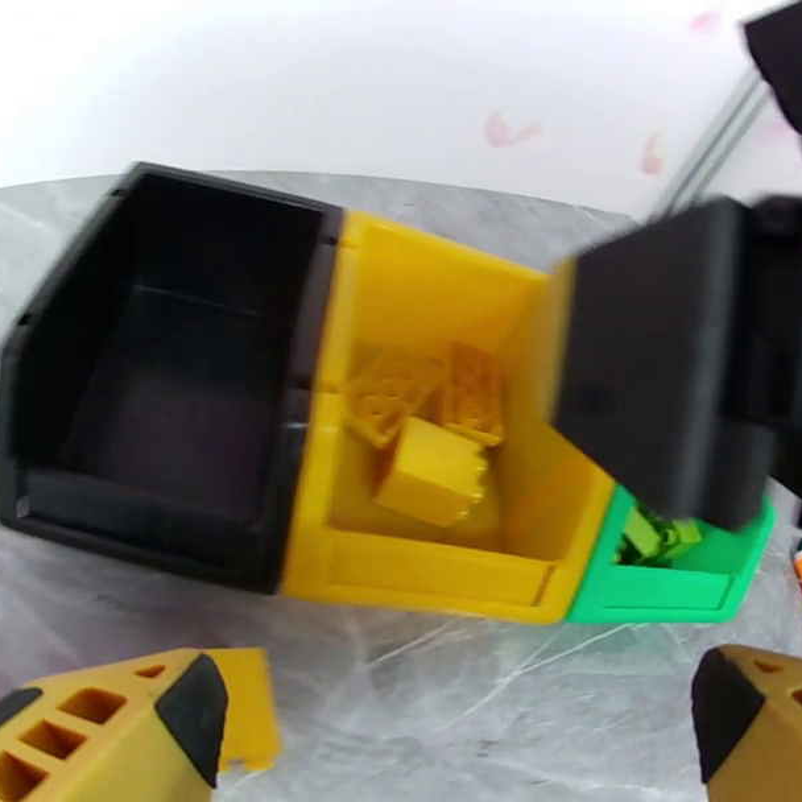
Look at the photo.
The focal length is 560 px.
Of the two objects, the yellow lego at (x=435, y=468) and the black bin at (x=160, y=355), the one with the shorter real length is the yellow lego.
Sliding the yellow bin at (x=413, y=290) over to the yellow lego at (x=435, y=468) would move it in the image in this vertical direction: down.
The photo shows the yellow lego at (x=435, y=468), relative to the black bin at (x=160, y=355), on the right.
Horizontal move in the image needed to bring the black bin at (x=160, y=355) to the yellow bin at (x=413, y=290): right.
